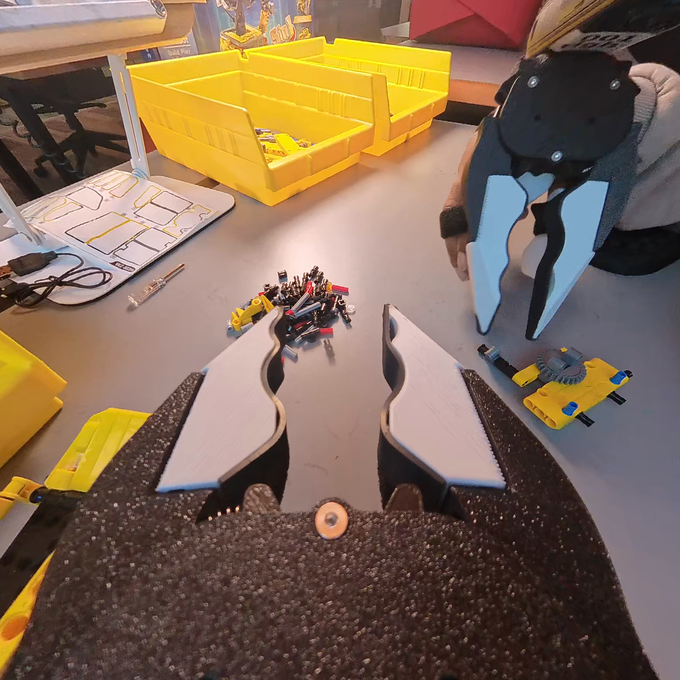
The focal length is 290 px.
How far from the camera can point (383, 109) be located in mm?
404

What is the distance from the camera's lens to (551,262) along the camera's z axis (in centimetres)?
19.0

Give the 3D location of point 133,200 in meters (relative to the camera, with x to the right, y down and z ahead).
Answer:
(-0.241, -0.162, 0.333)

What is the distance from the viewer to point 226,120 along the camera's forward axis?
0.301 m

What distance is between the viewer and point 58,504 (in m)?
0.133

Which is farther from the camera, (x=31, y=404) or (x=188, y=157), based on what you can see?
(x=188, y=157)

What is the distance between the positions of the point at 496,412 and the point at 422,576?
4.9 centimetres

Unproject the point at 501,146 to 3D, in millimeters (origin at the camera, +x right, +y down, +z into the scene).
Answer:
(100, -120, 177)

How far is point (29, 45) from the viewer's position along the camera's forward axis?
0.188 m

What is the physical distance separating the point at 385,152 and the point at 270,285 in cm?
36.1

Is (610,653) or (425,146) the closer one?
(610,653)

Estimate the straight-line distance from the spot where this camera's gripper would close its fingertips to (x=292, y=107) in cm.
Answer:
48.5

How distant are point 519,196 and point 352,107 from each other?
0.346 meters

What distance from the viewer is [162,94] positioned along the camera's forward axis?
340 millimetres

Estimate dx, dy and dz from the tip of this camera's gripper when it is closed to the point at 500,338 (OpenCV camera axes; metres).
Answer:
(0.133, 0.013, 0.084)

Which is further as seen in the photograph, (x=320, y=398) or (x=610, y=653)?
(x=320, y=398)

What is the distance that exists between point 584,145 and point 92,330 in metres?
0.372

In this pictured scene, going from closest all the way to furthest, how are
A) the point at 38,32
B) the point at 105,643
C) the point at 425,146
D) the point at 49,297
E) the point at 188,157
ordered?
1. the point at 105,643
2. the point at 38,32
3. the point at 49,297
4. the point at 188,157
5. the point at 425,146

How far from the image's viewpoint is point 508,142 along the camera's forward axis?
172 mm

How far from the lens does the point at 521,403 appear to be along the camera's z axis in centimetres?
20.0

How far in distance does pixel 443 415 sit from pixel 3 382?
0.216 metres

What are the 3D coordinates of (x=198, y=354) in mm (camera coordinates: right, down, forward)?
(-111, 12, 223)

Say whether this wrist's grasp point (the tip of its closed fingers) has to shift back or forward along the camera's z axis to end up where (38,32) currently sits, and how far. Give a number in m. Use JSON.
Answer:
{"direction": "forward", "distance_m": 0.033}

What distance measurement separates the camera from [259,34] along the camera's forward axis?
0.495 meters

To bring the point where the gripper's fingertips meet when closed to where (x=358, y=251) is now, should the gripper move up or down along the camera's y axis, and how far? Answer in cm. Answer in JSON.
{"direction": "up", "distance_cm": 8.1}

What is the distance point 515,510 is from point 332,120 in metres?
0.532

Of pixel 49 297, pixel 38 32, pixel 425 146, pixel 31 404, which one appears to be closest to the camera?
pixel 31 404
